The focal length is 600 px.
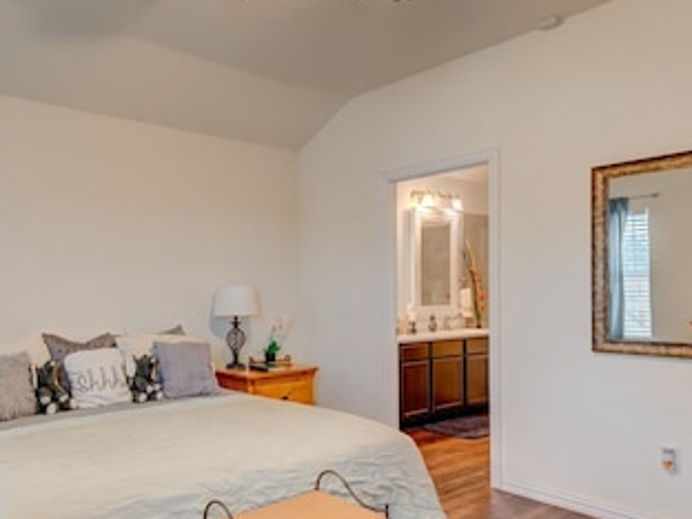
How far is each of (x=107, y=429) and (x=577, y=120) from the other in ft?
10.0

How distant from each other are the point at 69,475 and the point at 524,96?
11.0ft

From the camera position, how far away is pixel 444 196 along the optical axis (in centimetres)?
647

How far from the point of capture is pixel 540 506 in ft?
12.1

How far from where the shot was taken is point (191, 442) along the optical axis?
233 cm

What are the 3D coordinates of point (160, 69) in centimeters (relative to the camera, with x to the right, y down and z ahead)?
(-120, -122, 377)

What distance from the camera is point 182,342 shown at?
11.6 feet

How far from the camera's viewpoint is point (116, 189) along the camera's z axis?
396 cm

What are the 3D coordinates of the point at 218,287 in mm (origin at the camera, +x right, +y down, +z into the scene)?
(-1013, 218, 4577)

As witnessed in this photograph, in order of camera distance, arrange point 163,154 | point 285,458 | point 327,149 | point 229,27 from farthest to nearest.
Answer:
point 327,149 > point 163,154 > point 229,27 > point 285,458

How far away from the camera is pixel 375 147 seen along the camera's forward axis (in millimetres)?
4698

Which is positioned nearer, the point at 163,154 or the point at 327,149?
the point at 163,154

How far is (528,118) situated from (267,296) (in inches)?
89.9

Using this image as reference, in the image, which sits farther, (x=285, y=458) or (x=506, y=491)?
(x=506, y=491)

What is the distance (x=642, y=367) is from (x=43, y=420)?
10.3 feet

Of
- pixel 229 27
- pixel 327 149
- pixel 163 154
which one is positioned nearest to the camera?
pixel 229 27

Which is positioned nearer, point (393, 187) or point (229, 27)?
point (229, 27)

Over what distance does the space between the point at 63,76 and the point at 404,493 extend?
3.02 m

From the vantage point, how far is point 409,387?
5237 mm

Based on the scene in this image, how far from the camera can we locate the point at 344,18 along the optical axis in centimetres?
355

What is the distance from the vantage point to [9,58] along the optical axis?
10.4 feet

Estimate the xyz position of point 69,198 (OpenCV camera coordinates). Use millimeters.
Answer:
(-1816, -409, 3679)

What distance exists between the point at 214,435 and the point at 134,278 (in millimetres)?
1909
